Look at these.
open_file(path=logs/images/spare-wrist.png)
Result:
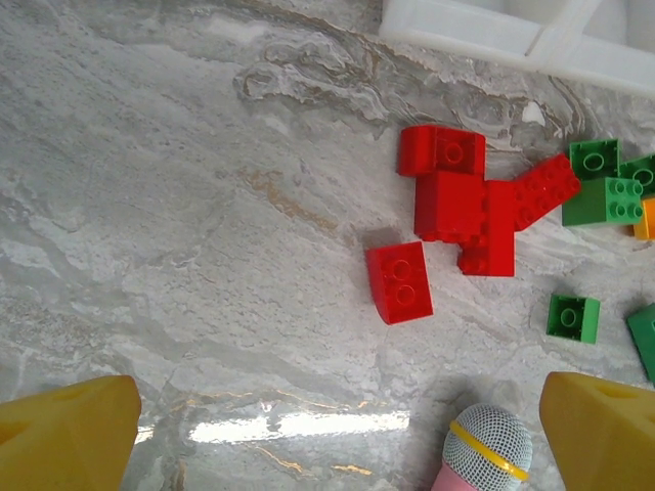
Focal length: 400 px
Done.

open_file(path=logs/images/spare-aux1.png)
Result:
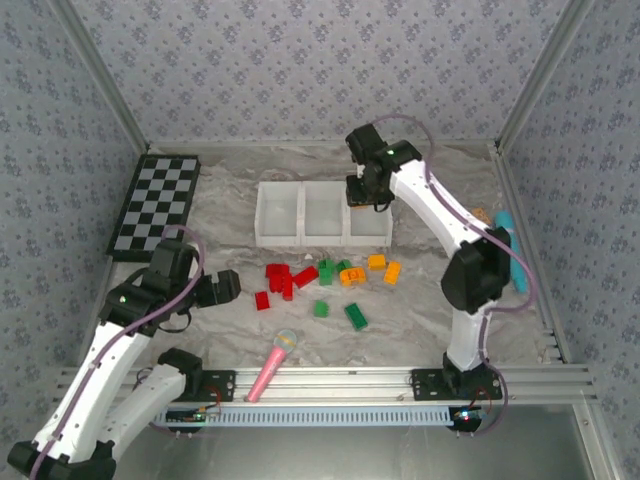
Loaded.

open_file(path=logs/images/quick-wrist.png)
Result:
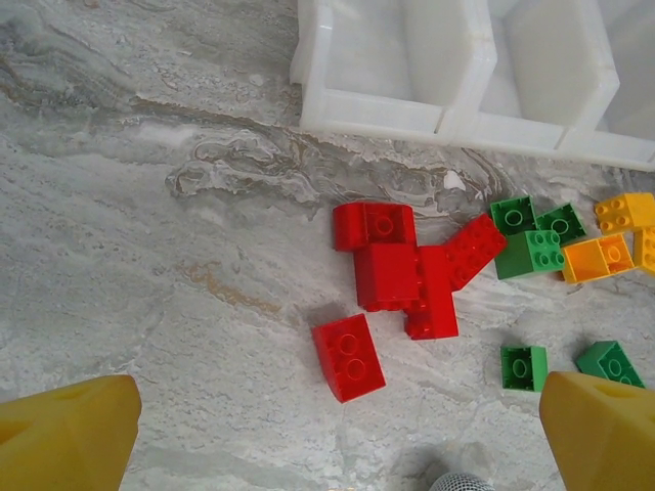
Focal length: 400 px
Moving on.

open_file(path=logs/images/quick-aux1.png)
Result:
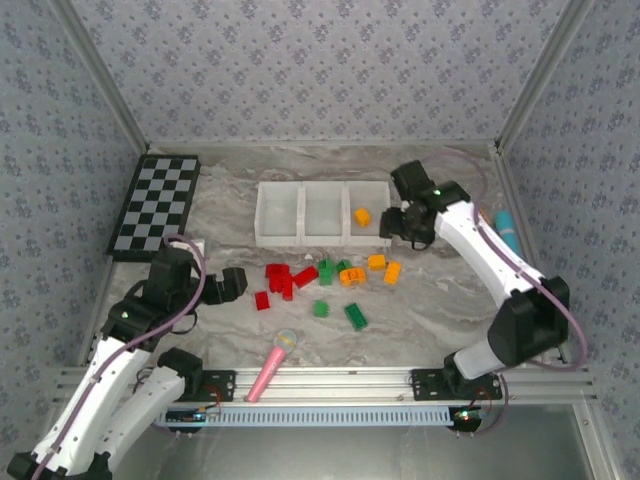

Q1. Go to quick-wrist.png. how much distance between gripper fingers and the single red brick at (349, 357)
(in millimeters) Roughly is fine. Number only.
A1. 164

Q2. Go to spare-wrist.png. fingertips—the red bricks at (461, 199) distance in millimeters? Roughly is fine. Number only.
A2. 191

